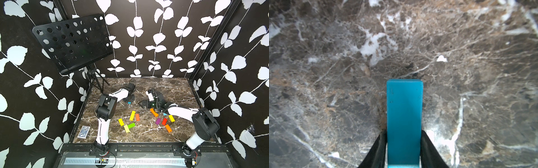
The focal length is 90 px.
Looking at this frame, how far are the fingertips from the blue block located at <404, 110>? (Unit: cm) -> about 3.4 centimeters
